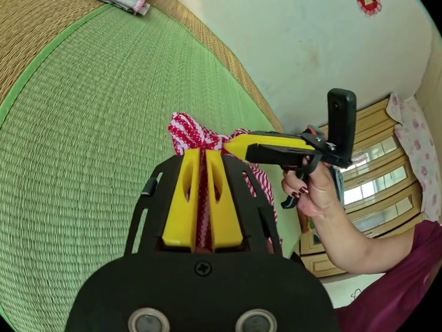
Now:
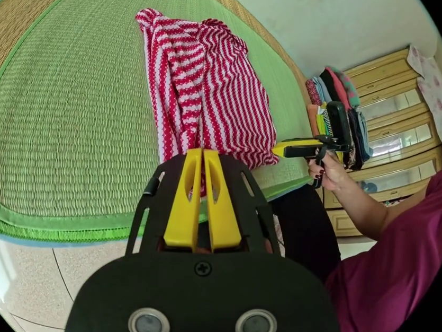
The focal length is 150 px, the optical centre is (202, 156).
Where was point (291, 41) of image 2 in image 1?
[280, 103]
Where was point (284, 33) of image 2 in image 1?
[274, 95]
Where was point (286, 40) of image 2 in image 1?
[275, 101]
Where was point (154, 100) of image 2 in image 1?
hidden
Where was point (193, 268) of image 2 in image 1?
on the gripper
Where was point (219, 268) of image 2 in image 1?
on the gripper
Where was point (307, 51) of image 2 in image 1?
[292, 111]
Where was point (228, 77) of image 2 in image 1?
hidden
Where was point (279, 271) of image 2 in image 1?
on the gripper
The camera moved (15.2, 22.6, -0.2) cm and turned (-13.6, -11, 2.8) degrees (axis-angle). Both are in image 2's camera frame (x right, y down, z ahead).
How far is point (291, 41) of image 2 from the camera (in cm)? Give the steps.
Match in image 1: (280, 103)
Lens distortion: too large to triangulate
Estimated depth ≈ 109.2 cm
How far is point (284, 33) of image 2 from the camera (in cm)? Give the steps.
Match in image 1: (274, 95)
Lens distortion: too large to triangulate
Estimated depth ≈ 102.2 cm
